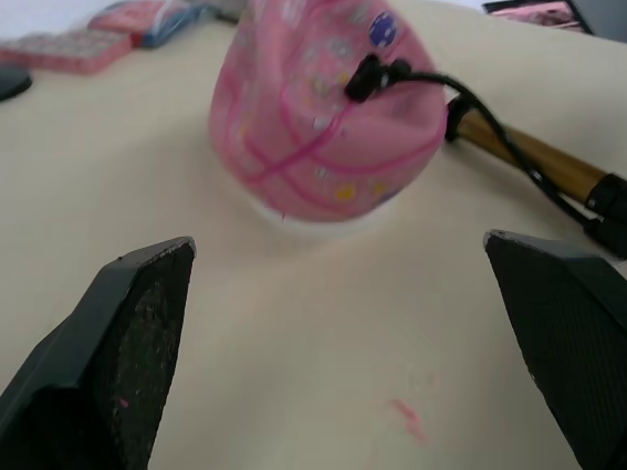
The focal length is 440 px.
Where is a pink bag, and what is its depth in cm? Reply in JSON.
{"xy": [320, 155], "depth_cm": 20.7}
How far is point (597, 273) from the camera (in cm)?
7.0
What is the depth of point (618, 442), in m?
0.062
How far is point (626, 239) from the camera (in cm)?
27.6
